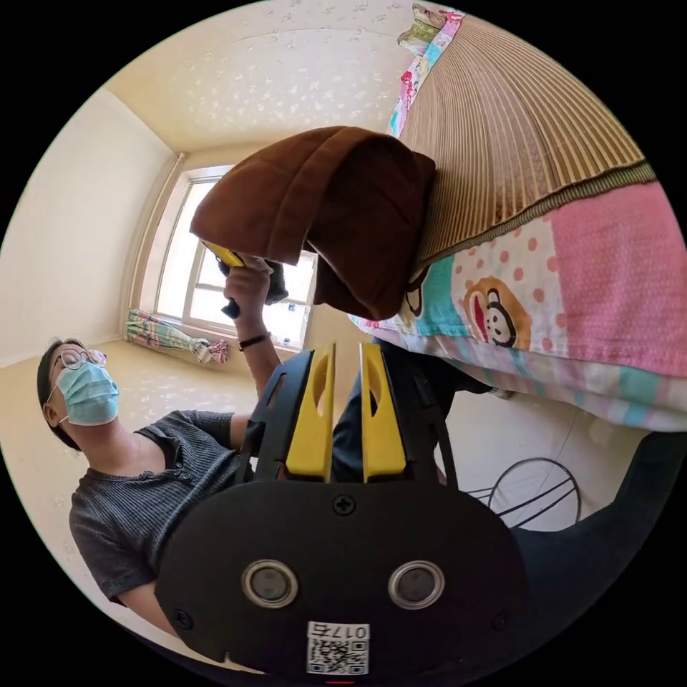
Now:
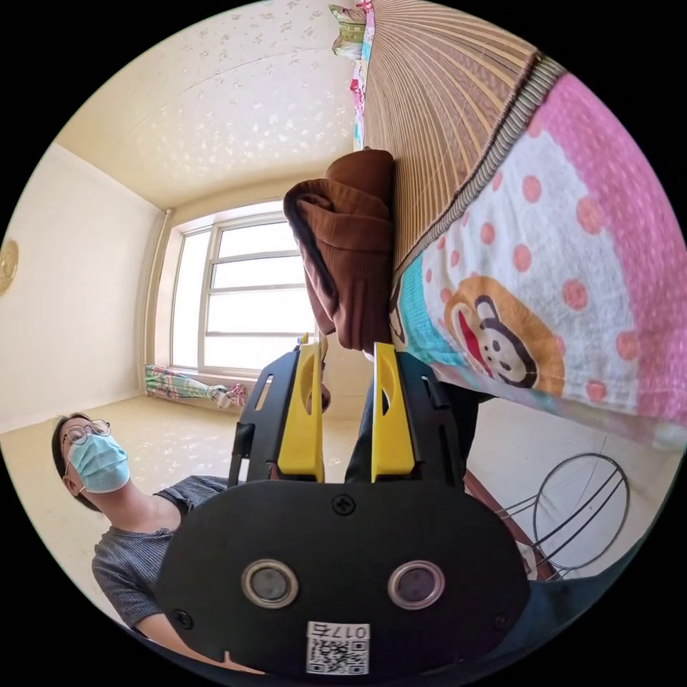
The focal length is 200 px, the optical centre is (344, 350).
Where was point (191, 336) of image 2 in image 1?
[180, 286]
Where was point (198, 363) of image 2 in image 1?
[183, 314]
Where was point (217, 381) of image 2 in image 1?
[200, 334]
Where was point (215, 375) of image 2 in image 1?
[199, 328]
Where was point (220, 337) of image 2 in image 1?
[209, 290]
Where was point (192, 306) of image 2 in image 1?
[187, 255]
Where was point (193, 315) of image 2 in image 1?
[186, 265]
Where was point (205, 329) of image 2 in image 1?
[195, 280]
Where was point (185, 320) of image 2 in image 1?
[177, 268]
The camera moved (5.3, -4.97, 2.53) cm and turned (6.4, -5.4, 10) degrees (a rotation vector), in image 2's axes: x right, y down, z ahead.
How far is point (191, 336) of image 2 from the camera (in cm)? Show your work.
Match in image 1: (180, 286)
Lens distortion: too large to triangulate
Depth ≈ 234.9 cm
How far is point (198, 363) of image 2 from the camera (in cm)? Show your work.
Match in image 1: (183, 314)
Lens distortion: too large to triangulate
Depth ≈ 232.8 cm
